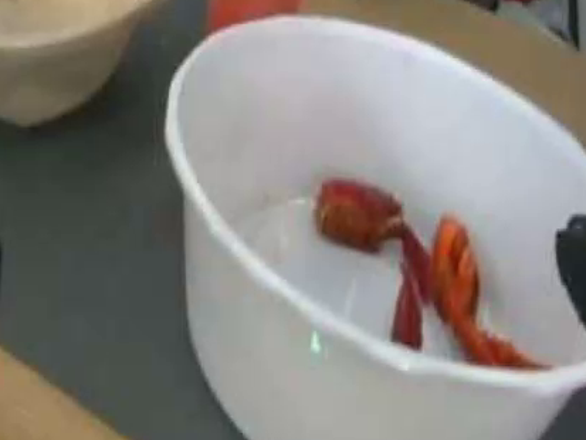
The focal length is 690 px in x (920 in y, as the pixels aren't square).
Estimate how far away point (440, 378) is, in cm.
24.3
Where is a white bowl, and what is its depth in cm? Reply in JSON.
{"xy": [293, 102], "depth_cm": 43.4}
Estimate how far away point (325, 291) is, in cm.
40.8
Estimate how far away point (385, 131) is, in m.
0.450
